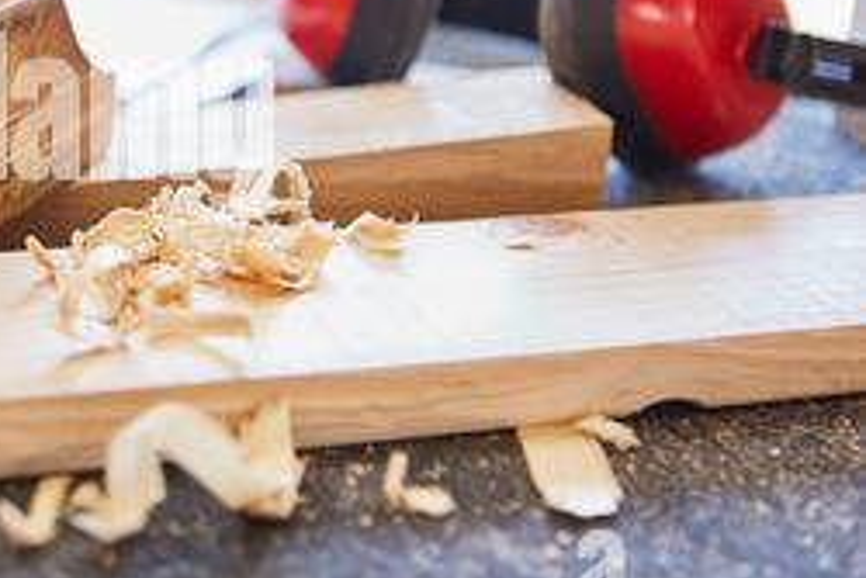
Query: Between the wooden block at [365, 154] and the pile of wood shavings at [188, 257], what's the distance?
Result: about 0.10 m
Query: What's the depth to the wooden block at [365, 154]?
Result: about 0.76 m
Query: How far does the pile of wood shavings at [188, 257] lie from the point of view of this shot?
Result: about 0.69 m
